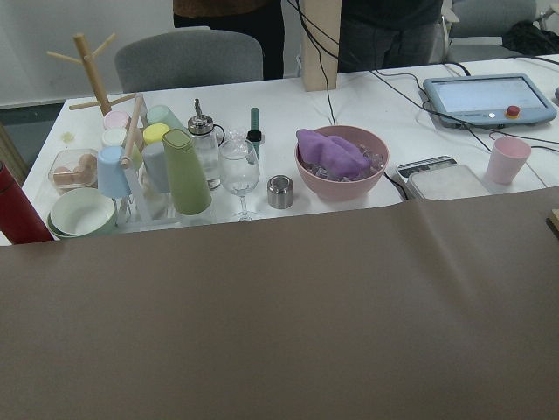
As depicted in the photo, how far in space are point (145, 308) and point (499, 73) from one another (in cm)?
122.0

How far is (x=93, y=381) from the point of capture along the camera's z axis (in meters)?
0.53

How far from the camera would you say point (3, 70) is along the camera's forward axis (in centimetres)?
229.0

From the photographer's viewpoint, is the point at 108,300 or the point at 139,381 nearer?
the point at 139,381

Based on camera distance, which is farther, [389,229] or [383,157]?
[383,157]

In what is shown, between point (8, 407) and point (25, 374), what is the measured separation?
42mm

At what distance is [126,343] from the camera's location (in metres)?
0.56

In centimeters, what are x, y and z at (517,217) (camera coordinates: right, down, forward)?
(40.8, 0.9, 69.7)

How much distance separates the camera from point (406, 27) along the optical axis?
145.3cm

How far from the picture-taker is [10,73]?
2.31 metres

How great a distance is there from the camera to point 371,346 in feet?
1.79

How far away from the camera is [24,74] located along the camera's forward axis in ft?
7.63

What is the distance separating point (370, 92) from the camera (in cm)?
120.2

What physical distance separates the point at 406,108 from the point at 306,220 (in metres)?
0.61

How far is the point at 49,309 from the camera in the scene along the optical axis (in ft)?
1.99

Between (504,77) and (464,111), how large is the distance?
0.23 meters

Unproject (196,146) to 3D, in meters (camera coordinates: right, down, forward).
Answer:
(-0.172, -0.135, 0.831)

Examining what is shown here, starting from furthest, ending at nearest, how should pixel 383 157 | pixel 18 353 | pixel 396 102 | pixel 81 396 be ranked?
pixel 396 102 > pixel 383 157 > pixel 18 353 > pixel 81 396

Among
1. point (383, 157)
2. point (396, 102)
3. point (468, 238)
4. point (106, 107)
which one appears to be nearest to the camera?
point (468, 238)

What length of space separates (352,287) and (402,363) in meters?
0.13

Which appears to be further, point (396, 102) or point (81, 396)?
point (396, 102)

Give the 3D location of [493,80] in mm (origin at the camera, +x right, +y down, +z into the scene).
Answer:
(613, -376, 1162)

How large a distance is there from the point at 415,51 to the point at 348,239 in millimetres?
1140
